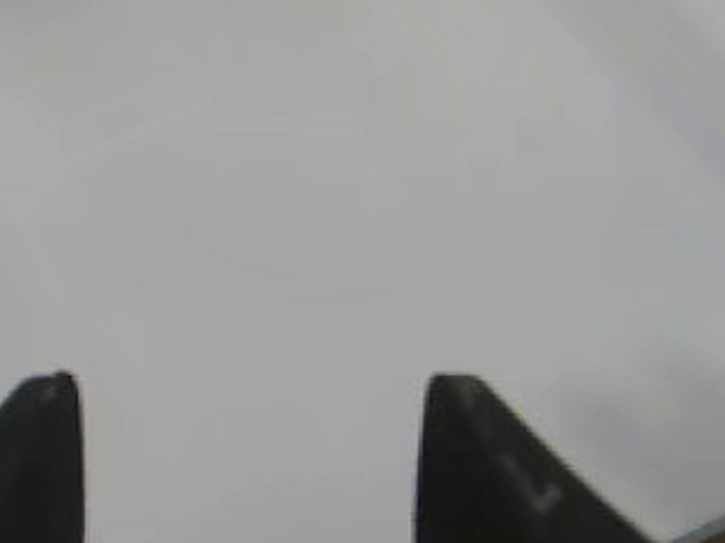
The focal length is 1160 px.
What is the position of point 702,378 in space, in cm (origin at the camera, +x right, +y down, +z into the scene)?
(9.5, 2.9, 35.2)

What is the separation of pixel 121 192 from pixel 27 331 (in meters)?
0.058

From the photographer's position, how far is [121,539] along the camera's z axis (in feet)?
0.987

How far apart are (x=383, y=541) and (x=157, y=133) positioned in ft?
0.501

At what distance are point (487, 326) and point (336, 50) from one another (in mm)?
122

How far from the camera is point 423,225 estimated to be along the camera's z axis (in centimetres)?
37.2

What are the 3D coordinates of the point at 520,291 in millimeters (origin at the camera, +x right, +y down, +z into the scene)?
(47, 6, 361)

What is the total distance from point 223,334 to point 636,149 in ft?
0.515

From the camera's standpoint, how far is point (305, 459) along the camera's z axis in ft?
1.050

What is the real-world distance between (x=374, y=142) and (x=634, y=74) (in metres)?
0.101

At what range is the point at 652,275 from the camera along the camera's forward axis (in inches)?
14.60

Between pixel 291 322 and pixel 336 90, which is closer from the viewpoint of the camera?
pixel 291 322

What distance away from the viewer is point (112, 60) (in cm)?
39.9

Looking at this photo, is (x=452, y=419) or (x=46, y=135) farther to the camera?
(x=46, y=135)

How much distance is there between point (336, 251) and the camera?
0.362m

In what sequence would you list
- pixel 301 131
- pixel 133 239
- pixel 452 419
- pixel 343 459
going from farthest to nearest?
pixel 301 131, pixel 133 239, pixel 343 459, pixel 452 419

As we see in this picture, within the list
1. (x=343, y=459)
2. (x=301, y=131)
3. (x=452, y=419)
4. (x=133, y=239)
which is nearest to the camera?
(x=452, y=419)

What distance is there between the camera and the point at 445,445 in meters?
0.109

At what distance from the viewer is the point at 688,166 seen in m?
0.400

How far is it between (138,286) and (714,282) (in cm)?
17.5

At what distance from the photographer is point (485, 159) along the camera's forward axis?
15.41 inches

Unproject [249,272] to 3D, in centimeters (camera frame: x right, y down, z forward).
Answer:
(-3.4, 0.1, 35.3)
